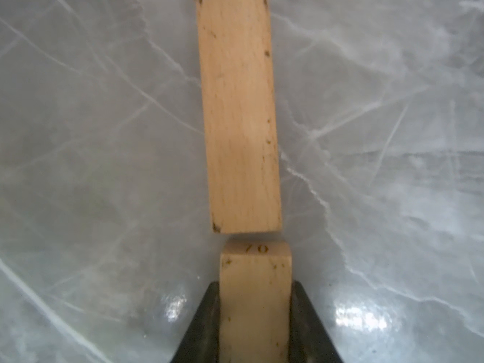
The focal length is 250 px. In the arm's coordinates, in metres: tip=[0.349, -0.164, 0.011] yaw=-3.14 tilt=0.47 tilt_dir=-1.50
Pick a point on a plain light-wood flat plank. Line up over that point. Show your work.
Plain light-wood flat plank: at (255, 264)
Going straight down, the gripper lands at: (253, 297)
Offset right in the picture ≈ 0.002 m
Offset up in the picture ≈ 0.016 m
Picture right, in the arm's axes = (cos(yaw), sin(yaw)) = (cos(-3.14), sin(-3.14)) = (-1.000, -0.002)
Picture up, in the arm's axes = (-sin(yaw), cos(yaw)) = (0.002, -1.000)
Move = offset right × picture right + offset up × picture up = 0.002 × (-1.000, -0.002) + 0.016 × (0.002, -1.000) = (-0.002, -0.016) m
Target = tip + move = (0.349, -0.164) + (-0.002, -0.016) = (0.347, -0.180) m
Distance to move = √((-0.002)² + (-0.016)²) = 0.016 m
Already lined up (within 0.02 m)? 0.016 < 0.02, so yes
